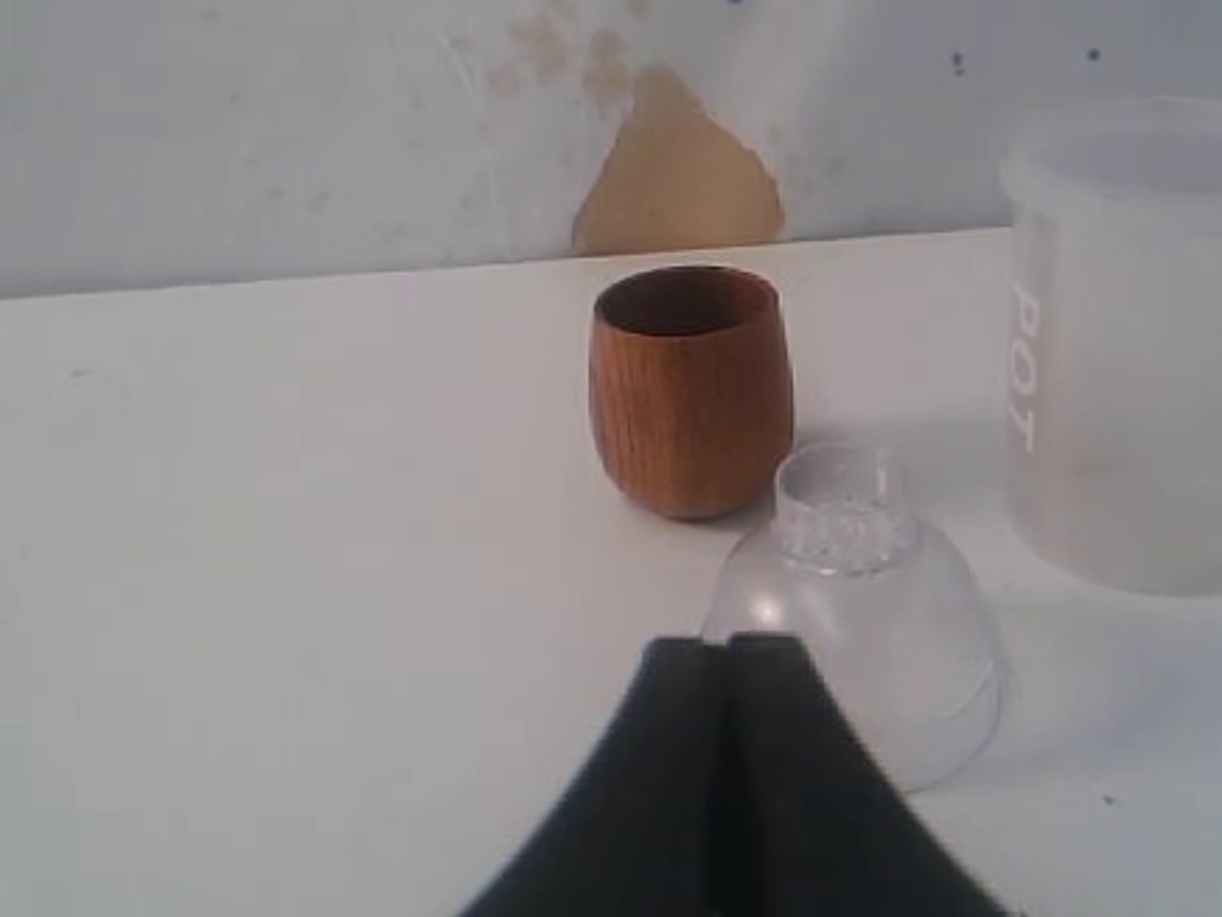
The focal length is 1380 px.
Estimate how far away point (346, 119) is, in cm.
66.4
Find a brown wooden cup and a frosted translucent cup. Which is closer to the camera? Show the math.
Brown wooden cup: at (693, 419), depth ≈ 47.4 cm
Frosted translucent cup: at (1172, 217), depth ≈ 38.9 cm
Compare the depths: 38.9 < 47.4
Closer to the camera: frosted translucent cup
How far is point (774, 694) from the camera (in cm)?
10.3
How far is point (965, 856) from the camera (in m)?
0.351
